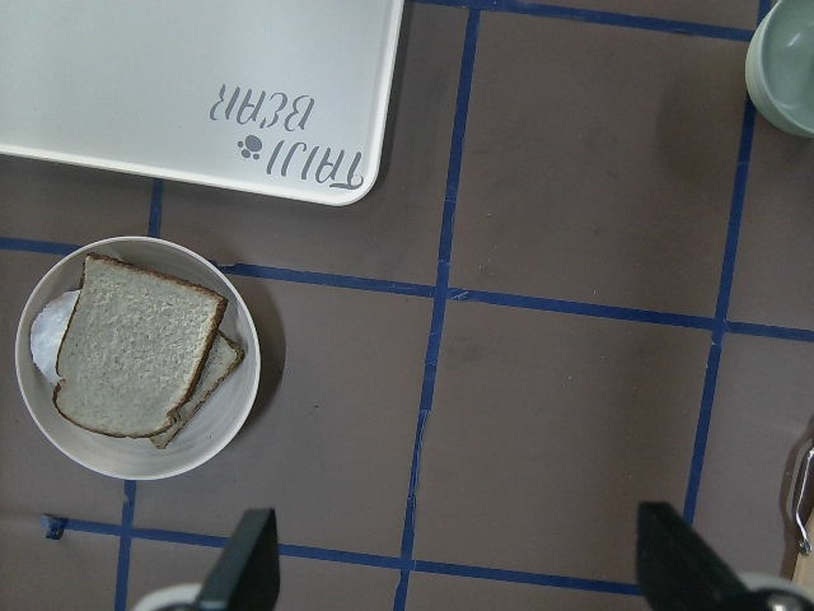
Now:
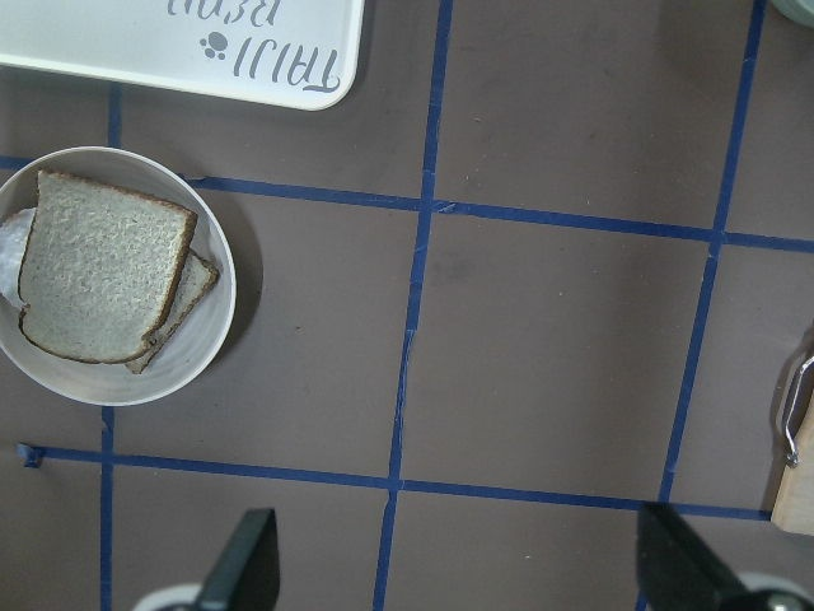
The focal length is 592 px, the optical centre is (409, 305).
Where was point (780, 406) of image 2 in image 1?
[789, 492]
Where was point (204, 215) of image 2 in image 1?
[233, 300]
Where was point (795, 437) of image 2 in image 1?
[806, 523]
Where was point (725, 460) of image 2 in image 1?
[737, 546]
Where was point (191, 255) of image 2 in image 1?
[219, 336]
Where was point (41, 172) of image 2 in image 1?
[88, 258]
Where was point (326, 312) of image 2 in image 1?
[344, 392]
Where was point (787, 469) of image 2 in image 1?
[800, 557]
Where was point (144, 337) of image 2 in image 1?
[169, 414]
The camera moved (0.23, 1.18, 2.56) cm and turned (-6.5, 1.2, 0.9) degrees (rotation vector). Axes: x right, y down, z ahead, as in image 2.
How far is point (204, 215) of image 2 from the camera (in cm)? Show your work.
Same point in image 1: (233, 300)
Lens distortion: small
Without the rotation = (233, 300) rotated by (6.5, -1.2, -0.9) degrees = (217, 235)
Disparity in y = 235 - 215 = 20 px
Pixels from centre = 235 - 305 = -70 px
Depth = (focal length * move down - pixels from centre * move ahead) / disparity = (592 * 1.18 - (-70) * 2.56) / 20 = (698.56 - (-179.2)) / 20 = 877.76 / 20 = 43.9 cm
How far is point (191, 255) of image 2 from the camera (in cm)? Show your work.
Same point in image 1: (219, 336)
Lens distortion: small
Without the rotation = (219, 336) rotated by (6.5, -1.2, -0.9) degrees = (205, 272)
Disparity in y = 272 - 255 = 17 px
Pixels from centre = 272 - 305 = -33 px
Depth = (focal length * move down - pixels from centre * move ahead) / disparity = (592 * 1.18 - (-33) * 2.56) / 17 = (698.56 - (-84.48)) / 17 = 783.04 / 17 = 46.1 cm
